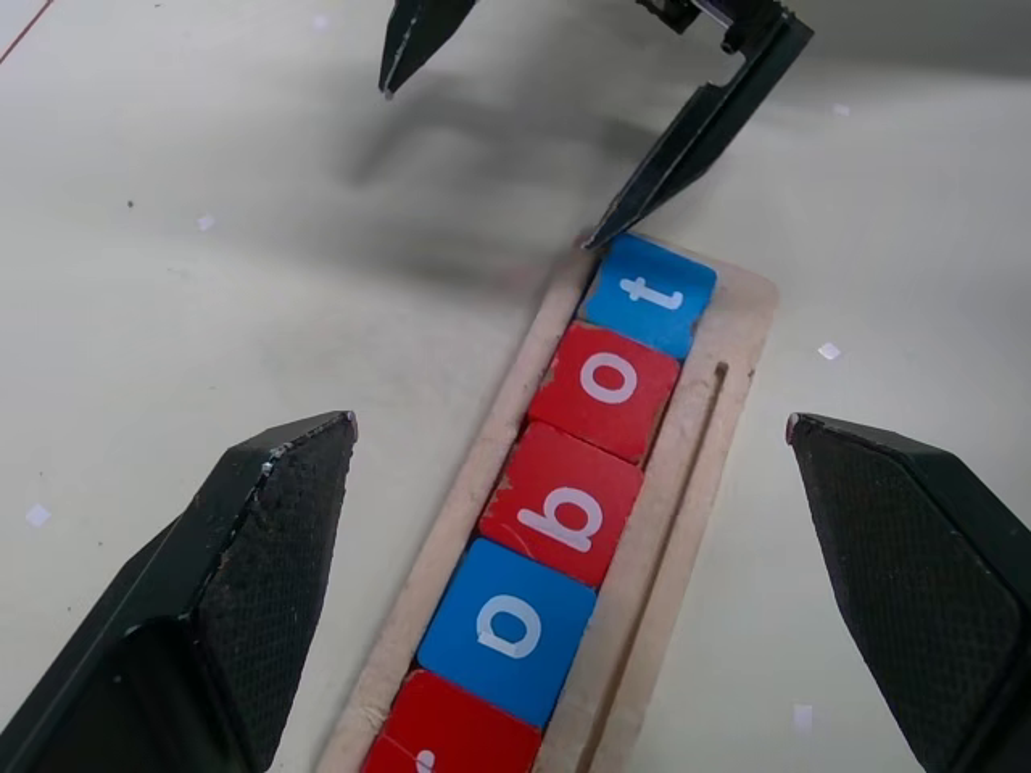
Prompt: Ranked by vertical place in the image, with rank 1 nearest the top edge, which of the red block located at <564, 498> or the tile located at <509, 620> has the higher-numbered rank?
Response: the tile

Prompt: After mirroring the image left-to-right, which would appear higher, the red block located at <564, 498> or the tile located at <509, 620>?
Response: the red block

